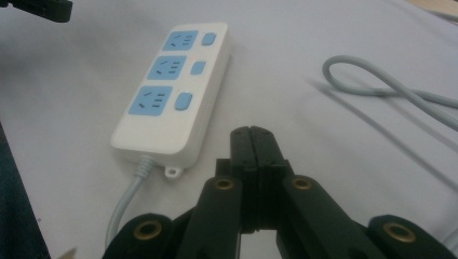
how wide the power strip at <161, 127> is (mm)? Roughly 76 mm.
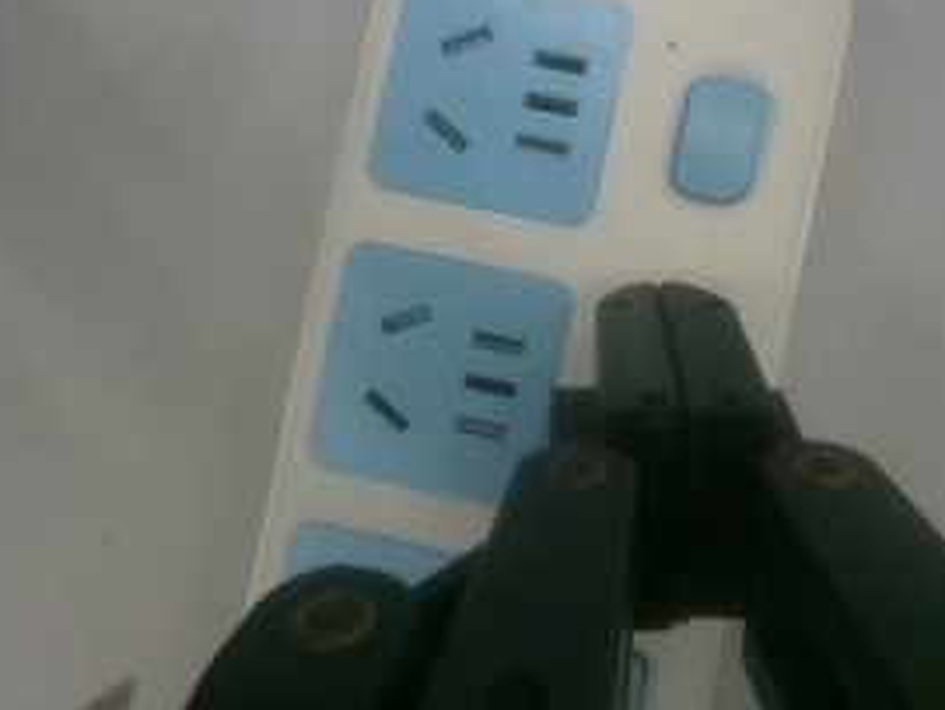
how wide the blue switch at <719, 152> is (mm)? Roughly 11 mm.
